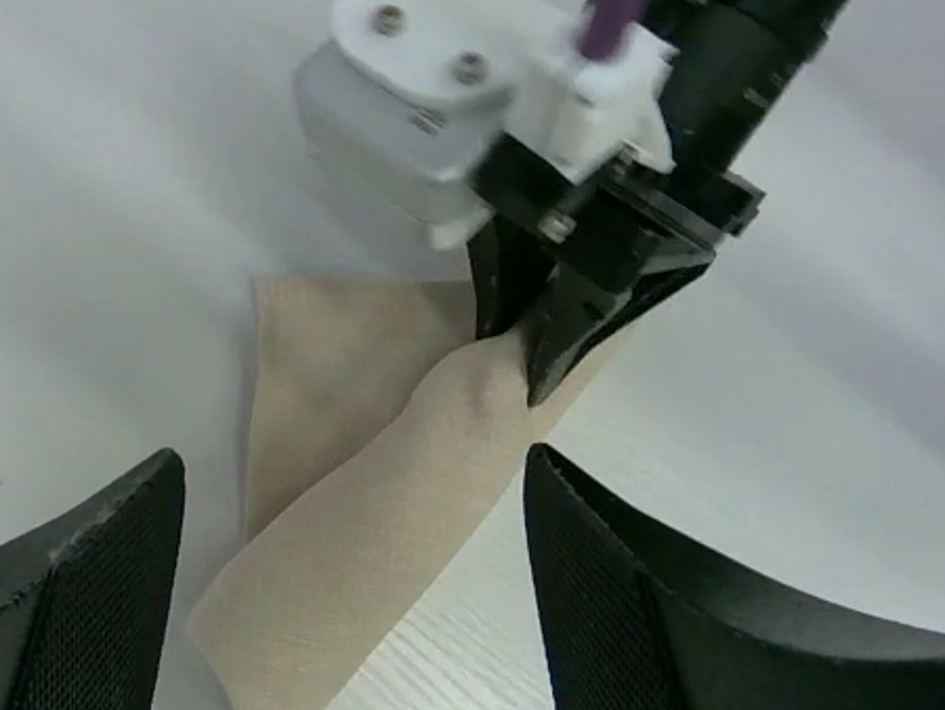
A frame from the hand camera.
To be in line with the napkin at pixel [326, 572], the fingertips should slide 0.008 m left.
Along where the gripper points, the separation between its tips and the napkin at pixel [326, 572] is 0.034 m.
